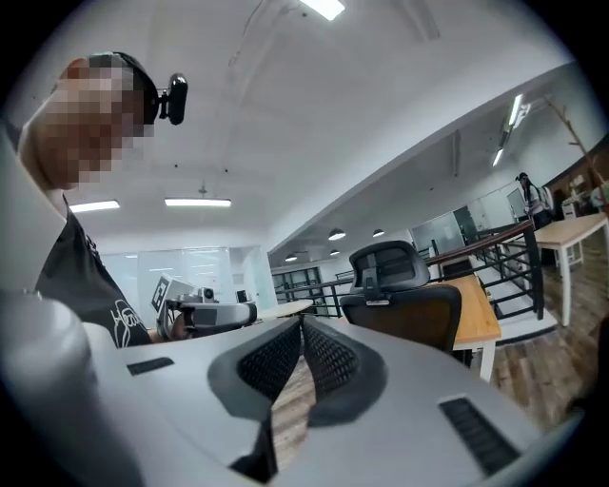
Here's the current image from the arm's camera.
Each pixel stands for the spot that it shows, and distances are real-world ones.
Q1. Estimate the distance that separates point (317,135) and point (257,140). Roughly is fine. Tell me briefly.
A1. 1.1 m or so.

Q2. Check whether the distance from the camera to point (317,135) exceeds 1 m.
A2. yes

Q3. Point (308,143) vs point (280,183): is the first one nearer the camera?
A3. yes

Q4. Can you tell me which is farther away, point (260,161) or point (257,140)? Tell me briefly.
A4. Farther: point (260,161)

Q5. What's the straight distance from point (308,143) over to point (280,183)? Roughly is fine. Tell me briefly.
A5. 1.2 m or so.

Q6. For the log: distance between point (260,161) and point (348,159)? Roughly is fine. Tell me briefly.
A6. Estimated: 1.9 m.

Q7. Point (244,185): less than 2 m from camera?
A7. no

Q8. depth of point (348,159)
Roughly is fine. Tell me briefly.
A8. Looks like 1.9 m.

